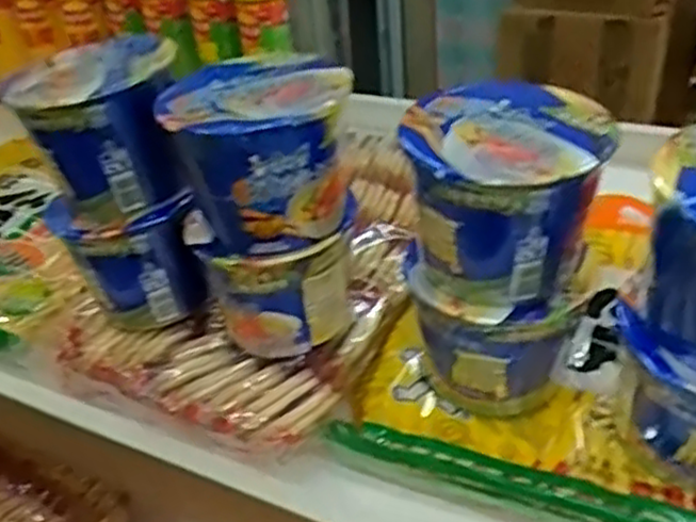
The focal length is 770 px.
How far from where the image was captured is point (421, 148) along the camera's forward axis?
47.3 centimetres

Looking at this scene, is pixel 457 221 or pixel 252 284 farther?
pixel 252 284

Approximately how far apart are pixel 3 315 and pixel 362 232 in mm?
388

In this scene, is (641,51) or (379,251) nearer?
(379,251)

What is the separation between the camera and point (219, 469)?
567mm

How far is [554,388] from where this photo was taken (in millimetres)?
589

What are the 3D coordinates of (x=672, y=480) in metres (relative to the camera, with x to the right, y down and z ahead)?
(0.215, 0.146, 0.524)

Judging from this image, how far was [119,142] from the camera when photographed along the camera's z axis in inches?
22.32

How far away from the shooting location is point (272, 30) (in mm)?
978

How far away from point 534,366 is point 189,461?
0.263 meters

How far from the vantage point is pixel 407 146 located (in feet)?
1.567

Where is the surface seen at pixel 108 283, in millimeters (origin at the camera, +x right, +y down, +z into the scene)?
(-199, 19, 634)

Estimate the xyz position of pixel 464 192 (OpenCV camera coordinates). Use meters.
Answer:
(0.067, -0.040, 0.452)

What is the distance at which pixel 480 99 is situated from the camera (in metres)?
0.516

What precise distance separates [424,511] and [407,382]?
0.113m

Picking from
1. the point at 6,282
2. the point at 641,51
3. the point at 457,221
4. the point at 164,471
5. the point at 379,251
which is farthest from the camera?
the point at 641,51

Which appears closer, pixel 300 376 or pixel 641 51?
pixel 300 376

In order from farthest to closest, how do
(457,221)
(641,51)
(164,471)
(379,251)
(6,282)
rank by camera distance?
(641,51) > (6,282) > (379,251) > (164,471) > (457,221)

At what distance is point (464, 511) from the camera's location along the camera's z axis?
0.536 meters

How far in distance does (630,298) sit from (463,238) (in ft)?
0.379

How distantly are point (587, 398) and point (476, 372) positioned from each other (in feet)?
0.310

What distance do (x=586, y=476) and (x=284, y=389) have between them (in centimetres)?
22.9

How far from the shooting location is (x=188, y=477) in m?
0.583
